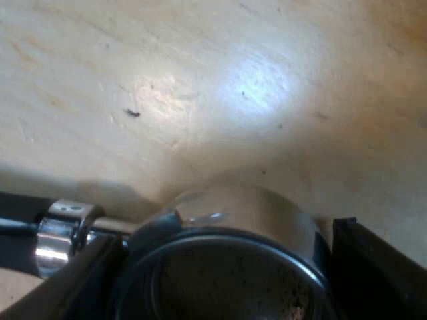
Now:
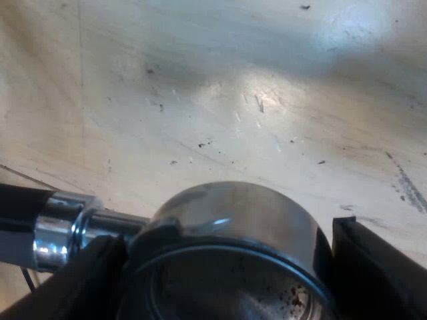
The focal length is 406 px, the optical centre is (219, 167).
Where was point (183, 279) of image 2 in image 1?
moved
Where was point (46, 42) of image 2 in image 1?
out of view
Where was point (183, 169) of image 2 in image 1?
out of view
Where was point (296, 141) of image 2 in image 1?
hidden
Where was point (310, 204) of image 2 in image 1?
out of view
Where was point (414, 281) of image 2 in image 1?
on the gripper
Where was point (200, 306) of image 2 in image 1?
moved
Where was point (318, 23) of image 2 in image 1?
[149, 142]
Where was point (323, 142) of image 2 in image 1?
hidden
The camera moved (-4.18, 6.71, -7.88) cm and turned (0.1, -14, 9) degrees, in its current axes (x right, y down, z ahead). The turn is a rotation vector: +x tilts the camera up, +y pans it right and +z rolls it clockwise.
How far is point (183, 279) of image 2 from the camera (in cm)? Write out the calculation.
Same point in image 1: it moved, so can't triangulate
Estimated depth ≈ 11.5 cm
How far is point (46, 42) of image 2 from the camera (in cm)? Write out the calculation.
Same point in image 1: out of view, so can't triangulate
Estimated depth ≈ 28.4 cm
